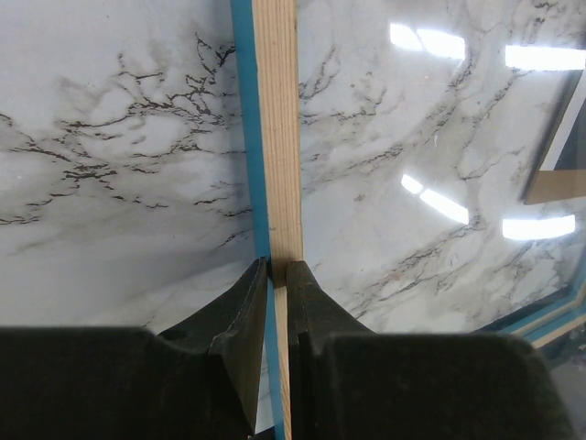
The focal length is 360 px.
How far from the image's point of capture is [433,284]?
0.792 ft

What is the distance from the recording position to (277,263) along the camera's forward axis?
0.468ft

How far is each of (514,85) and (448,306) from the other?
0.153m

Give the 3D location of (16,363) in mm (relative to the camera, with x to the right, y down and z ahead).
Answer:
(-25, 12, 31)

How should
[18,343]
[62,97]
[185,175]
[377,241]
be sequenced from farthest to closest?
1. [377,241]
2. [185,175]
3. [62,97]
4. [18,343]

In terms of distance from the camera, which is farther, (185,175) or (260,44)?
(185,175)

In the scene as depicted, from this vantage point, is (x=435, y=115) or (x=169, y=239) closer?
(x=169, y=239)

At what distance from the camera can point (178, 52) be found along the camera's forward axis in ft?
0.377

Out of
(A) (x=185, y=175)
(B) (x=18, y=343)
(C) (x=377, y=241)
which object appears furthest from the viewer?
(C) (x=377, y=241)

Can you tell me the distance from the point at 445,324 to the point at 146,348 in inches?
10.99

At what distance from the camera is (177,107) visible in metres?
0.122

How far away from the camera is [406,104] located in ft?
0.544

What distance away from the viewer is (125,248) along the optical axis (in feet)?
0.444

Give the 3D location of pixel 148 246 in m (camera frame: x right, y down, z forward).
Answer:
(-0.057, 0.008, 0.139)

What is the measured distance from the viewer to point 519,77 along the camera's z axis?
192 mm

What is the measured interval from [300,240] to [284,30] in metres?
0.074

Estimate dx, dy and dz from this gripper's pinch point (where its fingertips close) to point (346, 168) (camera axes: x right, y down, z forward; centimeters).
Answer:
(3.0, -4.5, 1.6)

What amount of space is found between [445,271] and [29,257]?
0.227 m

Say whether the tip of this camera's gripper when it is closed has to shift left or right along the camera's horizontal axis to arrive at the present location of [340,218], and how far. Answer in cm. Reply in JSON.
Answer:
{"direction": "right", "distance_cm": 2.8}

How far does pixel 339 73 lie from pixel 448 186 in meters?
0.100

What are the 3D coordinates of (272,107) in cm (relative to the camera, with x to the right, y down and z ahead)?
(-0.8, -3.8, 11.8)

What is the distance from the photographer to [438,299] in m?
0.252

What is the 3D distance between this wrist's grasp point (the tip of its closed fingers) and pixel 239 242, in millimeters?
22

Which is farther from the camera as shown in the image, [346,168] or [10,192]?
[346,168]

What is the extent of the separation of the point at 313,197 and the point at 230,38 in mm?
74

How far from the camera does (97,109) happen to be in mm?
112

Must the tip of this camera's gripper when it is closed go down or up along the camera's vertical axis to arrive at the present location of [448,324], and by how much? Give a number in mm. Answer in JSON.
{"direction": "down", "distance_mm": 59}
